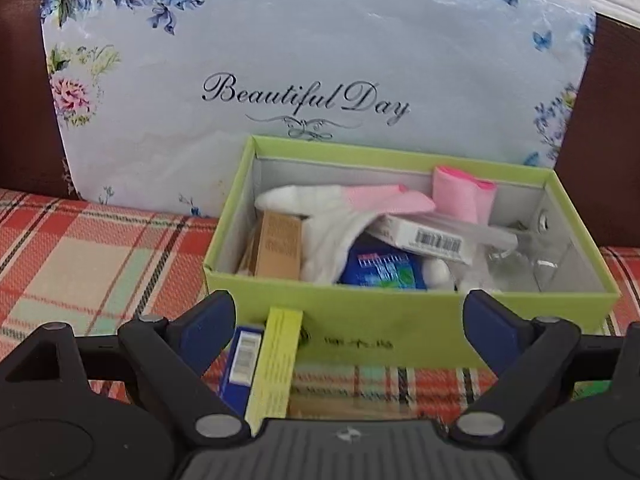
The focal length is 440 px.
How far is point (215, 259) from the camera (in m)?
0.261
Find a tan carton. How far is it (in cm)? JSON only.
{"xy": [280, 244], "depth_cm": 31.4}
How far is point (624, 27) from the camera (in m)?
0.328
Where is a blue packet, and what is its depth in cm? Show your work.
Location: (385, 269)
Edges: (347, 258), (421, 264)
Apparent size = √((421 − 347)² + (264 − 258)²) = 74 px
Physical size ≈ 5.4 cm
Depth = focal length × physical size ÷ apparent size = 440 × 5.4 ÷ 74 = 32.1 cm
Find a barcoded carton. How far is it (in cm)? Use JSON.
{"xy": [429, 240], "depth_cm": 30.5}
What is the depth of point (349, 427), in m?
0.060
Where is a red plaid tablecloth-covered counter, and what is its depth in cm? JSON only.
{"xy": [56, 256], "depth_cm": 34.1}
